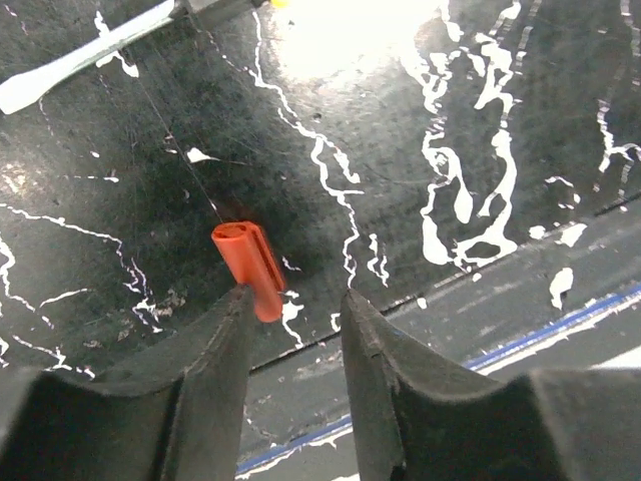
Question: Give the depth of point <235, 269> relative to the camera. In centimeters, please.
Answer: 14.6 cm

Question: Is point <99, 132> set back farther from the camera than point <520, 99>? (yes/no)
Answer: no

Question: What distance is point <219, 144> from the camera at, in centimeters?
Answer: 12.8 cm

